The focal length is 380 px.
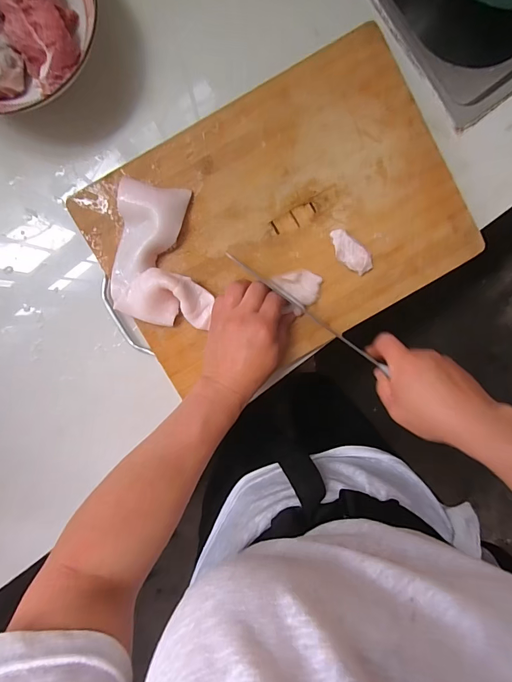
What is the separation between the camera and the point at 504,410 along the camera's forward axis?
0.987 feet

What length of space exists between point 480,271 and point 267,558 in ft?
3.88

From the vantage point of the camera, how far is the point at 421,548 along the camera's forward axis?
253 mm

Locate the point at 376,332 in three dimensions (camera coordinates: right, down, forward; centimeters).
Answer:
(37.2, -2.5, 117.7)

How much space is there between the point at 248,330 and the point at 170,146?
225 millimetres

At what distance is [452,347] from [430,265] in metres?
0.89

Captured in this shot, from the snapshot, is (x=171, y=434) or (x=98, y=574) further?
(x=171, y=434)

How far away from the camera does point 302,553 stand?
256mm

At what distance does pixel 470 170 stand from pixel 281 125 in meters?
0.23

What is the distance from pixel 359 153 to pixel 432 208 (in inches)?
4.01

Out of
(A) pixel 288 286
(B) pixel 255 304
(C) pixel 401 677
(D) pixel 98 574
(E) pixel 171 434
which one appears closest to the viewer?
(C) pixel 401 677

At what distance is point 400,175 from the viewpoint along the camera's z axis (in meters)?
0.42

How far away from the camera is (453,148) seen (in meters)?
0.44

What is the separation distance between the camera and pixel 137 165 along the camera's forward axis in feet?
1.36

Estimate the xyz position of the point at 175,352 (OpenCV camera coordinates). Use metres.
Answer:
(-0.093, 0.013, 0.436)

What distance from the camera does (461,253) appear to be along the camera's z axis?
0.44 m

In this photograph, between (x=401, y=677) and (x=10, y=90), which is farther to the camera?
(x=10, y=90)

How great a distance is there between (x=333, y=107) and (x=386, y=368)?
28.7 centimetres

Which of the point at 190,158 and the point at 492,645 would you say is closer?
the point at 492,645

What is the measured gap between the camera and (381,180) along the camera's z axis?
423 mm

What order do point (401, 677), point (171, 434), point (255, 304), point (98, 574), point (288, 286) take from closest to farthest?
point (401, 677)
point (98, 574)
point (171, 434)
point (255, 304)
point (288, 286)

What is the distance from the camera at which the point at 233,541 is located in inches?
14.82

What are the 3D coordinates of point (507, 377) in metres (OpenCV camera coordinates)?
(0.827, 0.119, 1.250)
